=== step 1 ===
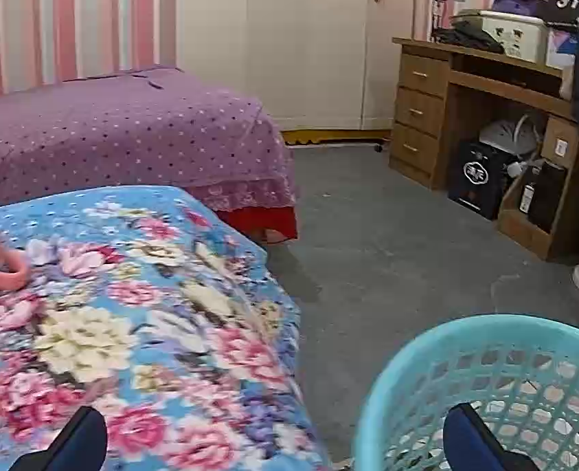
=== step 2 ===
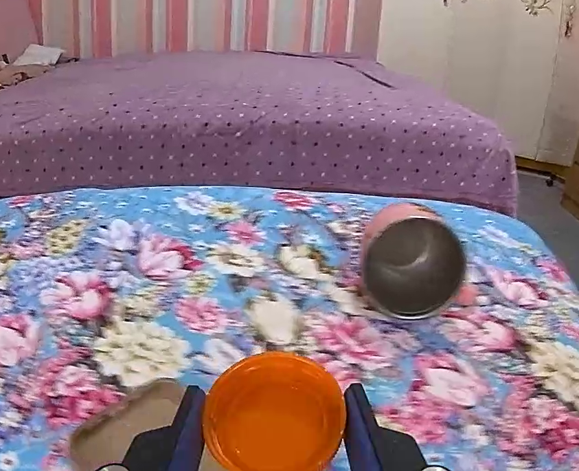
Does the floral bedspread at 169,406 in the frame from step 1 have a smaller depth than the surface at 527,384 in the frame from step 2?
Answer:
yes
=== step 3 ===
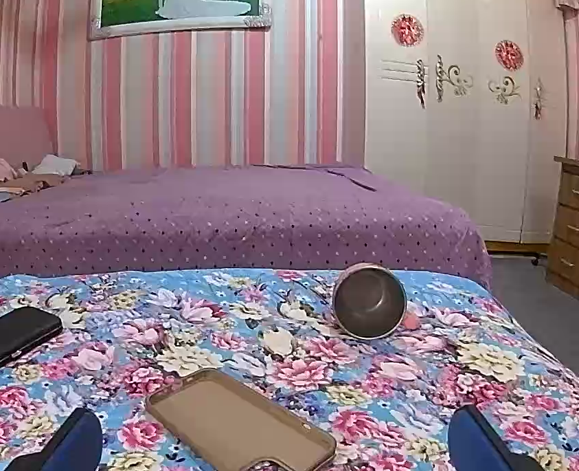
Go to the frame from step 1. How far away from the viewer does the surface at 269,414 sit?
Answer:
about 19.7 cm
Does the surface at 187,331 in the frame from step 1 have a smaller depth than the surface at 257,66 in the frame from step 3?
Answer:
yes
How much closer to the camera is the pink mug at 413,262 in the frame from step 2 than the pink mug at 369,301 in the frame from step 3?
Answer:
14.2 cm
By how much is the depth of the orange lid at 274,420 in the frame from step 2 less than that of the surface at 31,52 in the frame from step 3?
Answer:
251.5 cm
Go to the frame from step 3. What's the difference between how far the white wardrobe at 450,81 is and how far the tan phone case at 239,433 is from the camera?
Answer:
about 217.3 cm
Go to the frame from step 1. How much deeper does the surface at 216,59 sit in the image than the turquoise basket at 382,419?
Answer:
about 204.0 cm
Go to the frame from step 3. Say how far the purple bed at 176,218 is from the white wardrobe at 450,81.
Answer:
about 209.5 cm
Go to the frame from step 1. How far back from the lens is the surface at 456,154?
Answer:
about 194.6 cm
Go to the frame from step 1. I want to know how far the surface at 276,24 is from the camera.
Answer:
about 227.8 cm
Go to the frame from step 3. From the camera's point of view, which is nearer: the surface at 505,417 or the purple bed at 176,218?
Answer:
the surface at 505,417
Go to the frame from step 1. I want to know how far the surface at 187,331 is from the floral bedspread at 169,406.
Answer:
about 5.4 cm
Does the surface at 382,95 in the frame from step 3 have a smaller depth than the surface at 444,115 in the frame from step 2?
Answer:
no
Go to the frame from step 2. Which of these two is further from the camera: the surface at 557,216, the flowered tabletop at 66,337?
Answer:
the surface at 557,216
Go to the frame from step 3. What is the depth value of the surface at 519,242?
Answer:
about 271.4 cm
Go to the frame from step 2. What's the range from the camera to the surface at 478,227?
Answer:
about 40.9 cm
